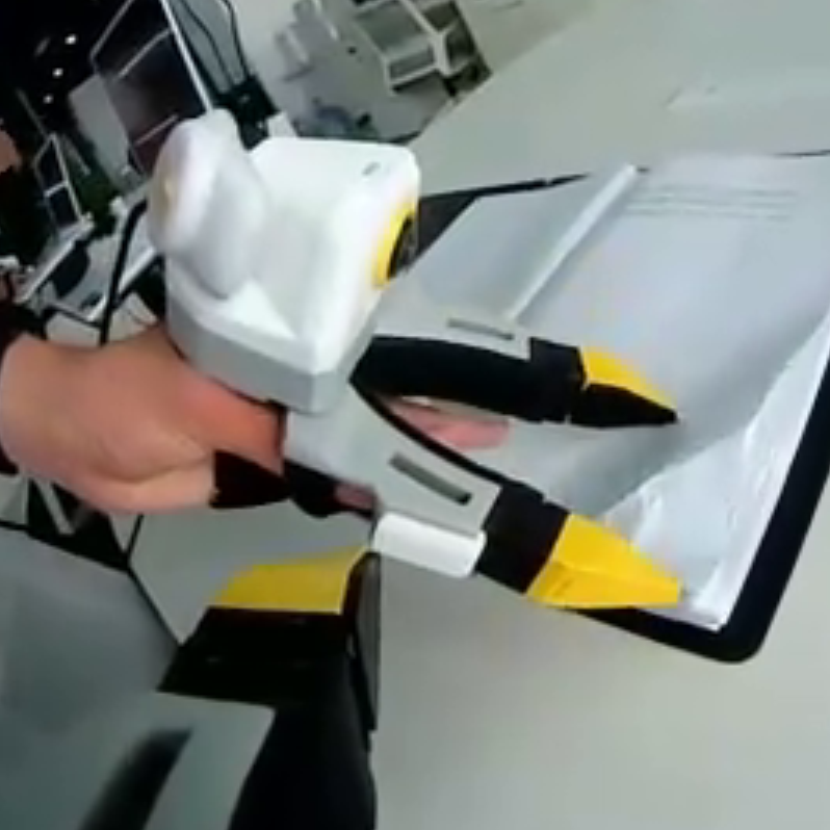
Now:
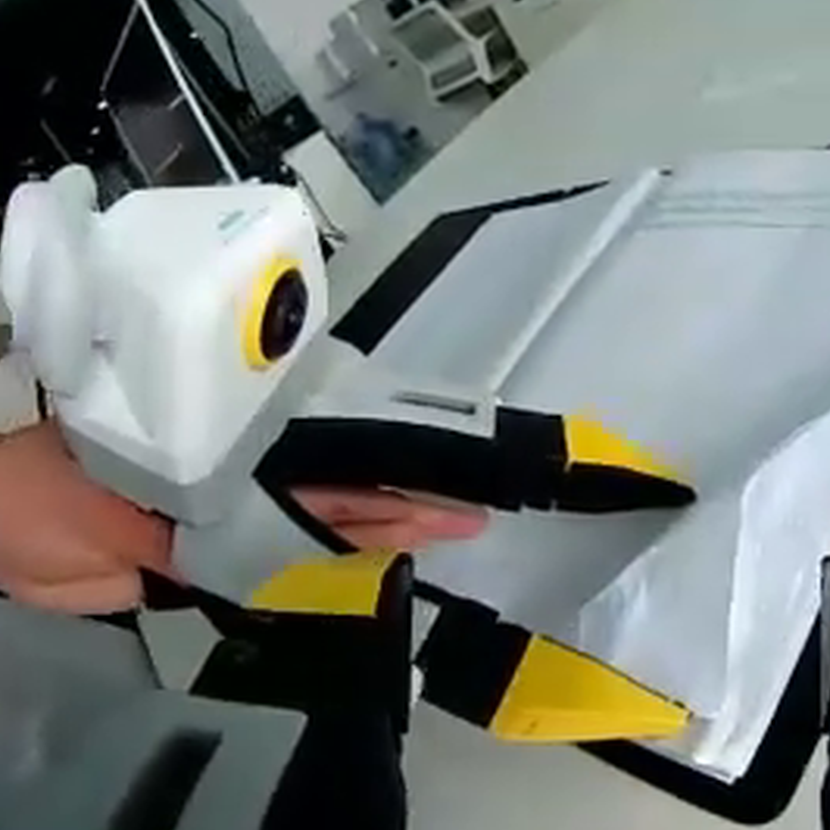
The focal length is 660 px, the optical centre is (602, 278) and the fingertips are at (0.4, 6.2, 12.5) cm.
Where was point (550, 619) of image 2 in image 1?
[583, 501]
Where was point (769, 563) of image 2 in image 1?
[738, 473]
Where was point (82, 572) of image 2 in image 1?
[174, 465]
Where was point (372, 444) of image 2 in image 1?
[434, 360]
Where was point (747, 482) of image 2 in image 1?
[718, 411]
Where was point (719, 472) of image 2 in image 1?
[696, 401]
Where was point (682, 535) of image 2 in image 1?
[669, 448]
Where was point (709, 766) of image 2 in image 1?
[699, 617]
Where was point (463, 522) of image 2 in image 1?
[490, 432]
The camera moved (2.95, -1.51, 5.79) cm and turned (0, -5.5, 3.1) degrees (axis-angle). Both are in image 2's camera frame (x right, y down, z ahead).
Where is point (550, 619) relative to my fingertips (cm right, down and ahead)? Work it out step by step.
Match in image 1: (583, 501)
Lens distortion: too large to triangulate
Depth by eye ≈ 19.1 cm
Right of the camera ≈ -1.7 cm
Down from the camera ≈ 10.9 cm
Offset = (right, down, depth) - fingertips = (-1.7, 10.9, 19.1) - (0.4, 6.2, 12.5) = (-2.1, 4.7, 6.6) cm
Between the fingers? no
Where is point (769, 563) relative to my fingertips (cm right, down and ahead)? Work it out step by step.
Match in image 1: (738, 473)
Lens distortion: too large to triangulate
Depth by eye ≈ 17.0 cm
Right of the camera ≈ 4.7 cm
Down from the camera ≈ 8.0 cm
Offset = (right, down, depth) - fingertips = (4.7, 8.0, 17.0) - (0.4, 6.2, 12.5) = (4.3, 1.8, 4.5) cm
Between the fingers? no
